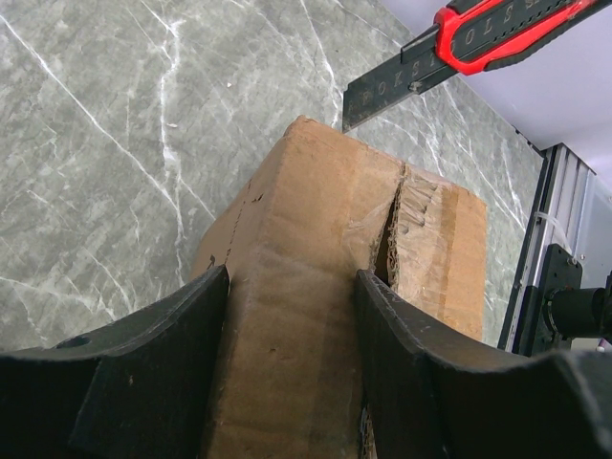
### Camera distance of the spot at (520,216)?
21.1 in, roughly.

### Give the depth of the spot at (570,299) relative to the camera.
About 18.8 in.

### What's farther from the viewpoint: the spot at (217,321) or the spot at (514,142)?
That would be the spot at (514,142).

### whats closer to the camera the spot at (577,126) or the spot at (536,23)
The spot at (536,23) is the nearer one.

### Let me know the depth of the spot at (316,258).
5.4 in.

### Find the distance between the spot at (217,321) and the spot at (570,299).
About 20.1 in, straight-line.

